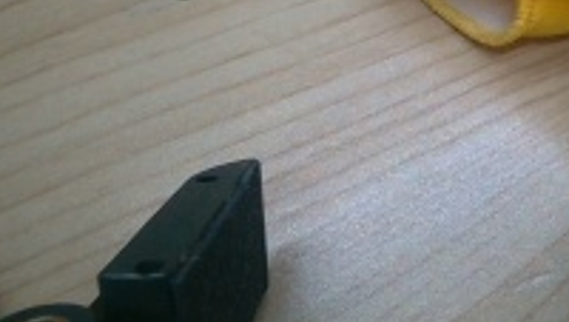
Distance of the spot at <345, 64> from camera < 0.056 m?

no

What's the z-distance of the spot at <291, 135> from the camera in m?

around 0.122 m

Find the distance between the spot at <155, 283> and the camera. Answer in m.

around 0.065 m

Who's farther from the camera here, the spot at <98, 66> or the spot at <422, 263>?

the spot at <98, 66>

